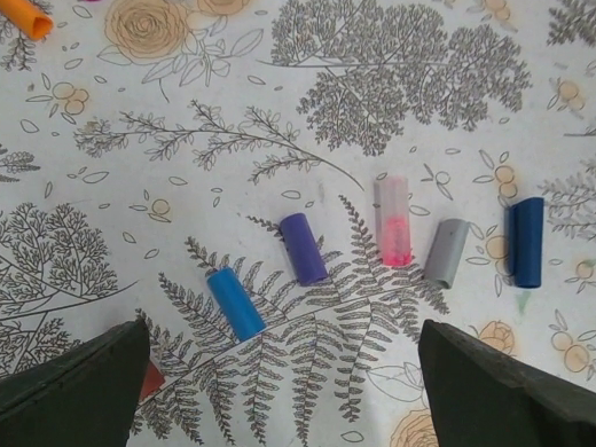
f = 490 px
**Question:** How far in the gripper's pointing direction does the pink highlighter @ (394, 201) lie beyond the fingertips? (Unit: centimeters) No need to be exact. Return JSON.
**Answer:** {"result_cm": 8}

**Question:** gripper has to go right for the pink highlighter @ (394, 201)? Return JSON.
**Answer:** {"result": true}

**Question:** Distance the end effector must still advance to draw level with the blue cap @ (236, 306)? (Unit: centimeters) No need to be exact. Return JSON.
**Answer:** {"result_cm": 4}

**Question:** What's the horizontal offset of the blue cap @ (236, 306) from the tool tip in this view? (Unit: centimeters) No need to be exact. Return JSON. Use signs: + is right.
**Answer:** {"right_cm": -2}

